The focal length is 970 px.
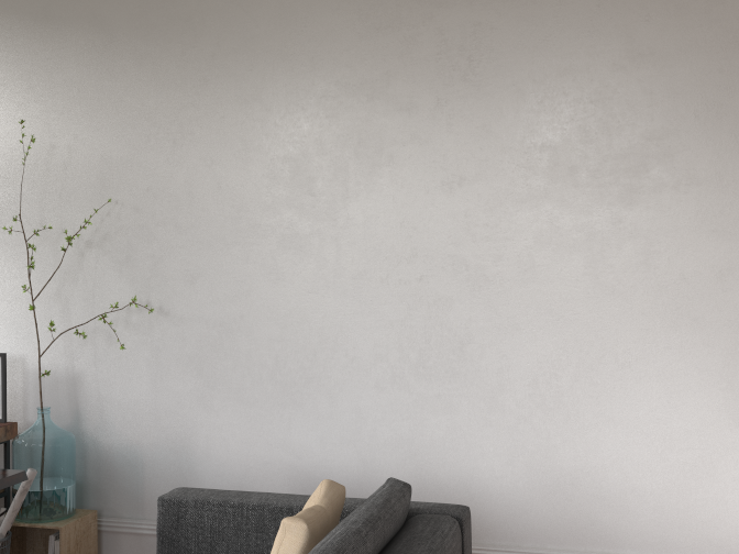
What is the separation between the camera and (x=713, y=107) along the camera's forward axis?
14.5 feet

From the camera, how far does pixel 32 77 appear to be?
525cm

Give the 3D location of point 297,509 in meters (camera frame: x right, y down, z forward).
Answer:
(-0.28, 0.89, 3.75)

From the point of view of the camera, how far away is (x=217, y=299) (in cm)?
500

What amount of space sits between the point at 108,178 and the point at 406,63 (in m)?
1.71

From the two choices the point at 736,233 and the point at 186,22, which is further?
the point at 186,22

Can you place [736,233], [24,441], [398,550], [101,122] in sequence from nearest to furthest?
1. [398,550]
2. [736,233]
3. [24,441]
4. [101,122]

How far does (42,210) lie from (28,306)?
0.53 meters

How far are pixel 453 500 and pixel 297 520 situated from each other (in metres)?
1.88

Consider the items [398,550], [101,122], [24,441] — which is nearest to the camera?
[398,550]

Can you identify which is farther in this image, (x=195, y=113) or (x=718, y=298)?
(x=195, y=113)

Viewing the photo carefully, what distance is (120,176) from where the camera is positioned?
5.13 meters

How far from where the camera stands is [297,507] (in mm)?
3754

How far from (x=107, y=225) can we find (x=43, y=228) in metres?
0.39

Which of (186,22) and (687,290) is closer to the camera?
(687,290)

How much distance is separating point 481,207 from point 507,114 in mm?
452

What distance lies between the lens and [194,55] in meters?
5.02

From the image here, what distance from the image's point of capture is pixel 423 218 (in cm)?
473

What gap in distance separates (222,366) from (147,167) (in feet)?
3.68

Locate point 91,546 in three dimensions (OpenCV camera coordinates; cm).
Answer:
(-144, 140, 501)

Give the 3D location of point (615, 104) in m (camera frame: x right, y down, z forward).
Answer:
(1.12, -0.79, 4.51)

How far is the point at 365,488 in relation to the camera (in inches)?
190

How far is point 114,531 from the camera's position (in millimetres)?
5141
